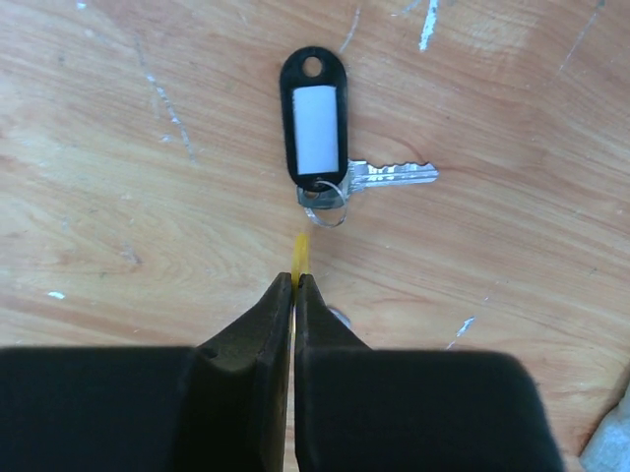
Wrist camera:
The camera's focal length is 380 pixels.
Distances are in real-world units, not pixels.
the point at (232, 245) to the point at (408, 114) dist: 3.3in.
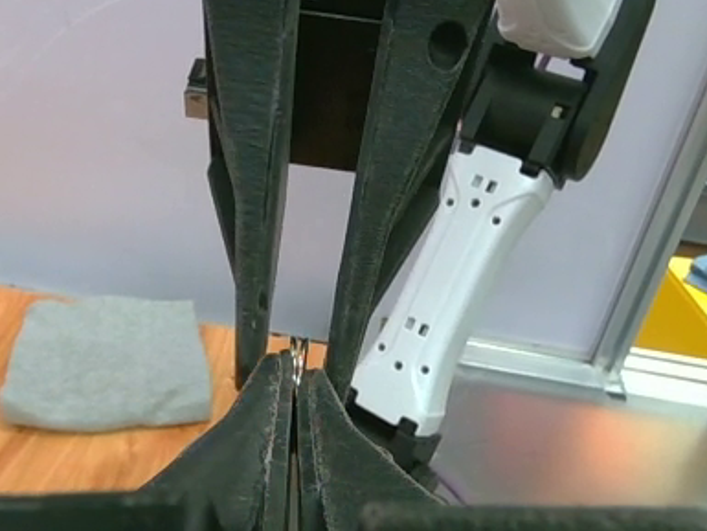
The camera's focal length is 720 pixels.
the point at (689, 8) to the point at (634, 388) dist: 15.4in.
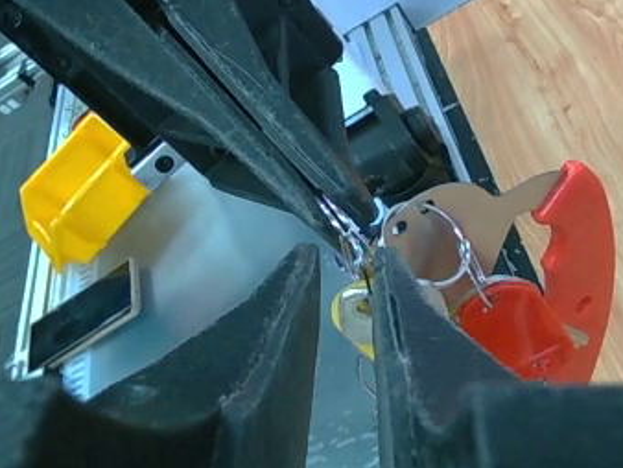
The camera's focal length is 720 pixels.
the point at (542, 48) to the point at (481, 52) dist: 2.7in.
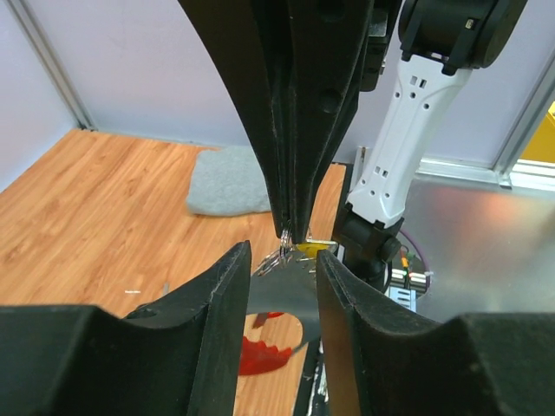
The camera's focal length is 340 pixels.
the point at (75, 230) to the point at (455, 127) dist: 30.2in.
